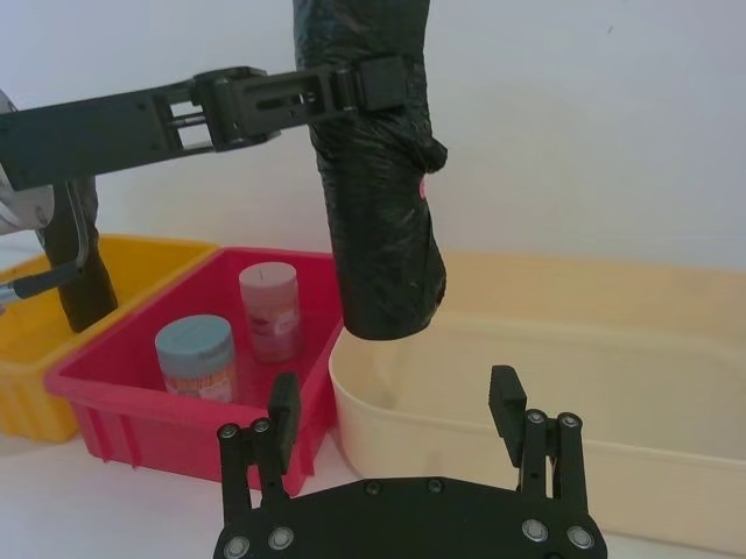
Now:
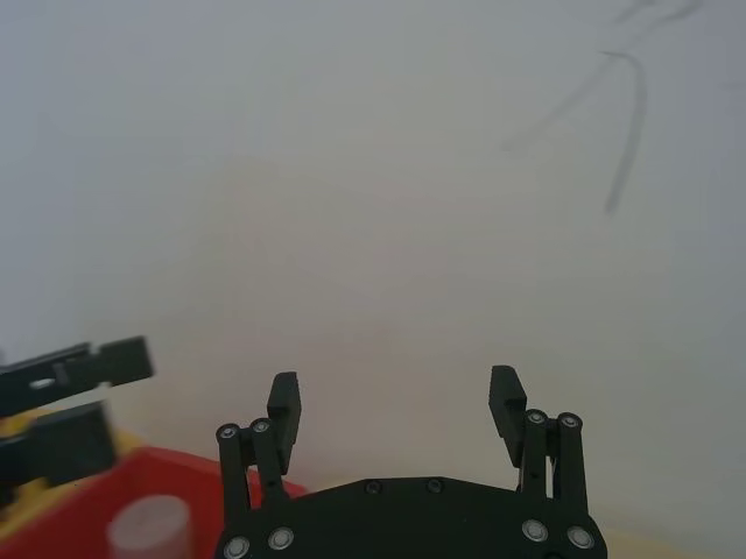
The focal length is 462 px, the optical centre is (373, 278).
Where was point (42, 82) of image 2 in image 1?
out of view
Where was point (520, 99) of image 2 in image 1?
out of view
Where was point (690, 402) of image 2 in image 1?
[677, 157]
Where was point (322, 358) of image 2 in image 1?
hidden
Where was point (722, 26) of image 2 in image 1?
out of view
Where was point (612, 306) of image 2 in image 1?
[621, 81]
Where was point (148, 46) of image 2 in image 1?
out of view
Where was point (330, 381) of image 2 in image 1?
hidden
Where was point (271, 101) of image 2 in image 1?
out of view
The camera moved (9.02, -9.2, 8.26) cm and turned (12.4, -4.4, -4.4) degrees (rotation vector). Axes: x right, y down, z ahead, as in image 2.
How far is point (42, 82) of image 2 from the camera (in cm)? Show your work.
Match in image 1: out of view, so can't triangulate
Depth ≈ 47.5 cm
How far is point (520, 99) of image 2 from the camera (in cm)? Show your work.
Match in image 1: out of view, so can't triangulate
Depth ≈ 33.6 cm
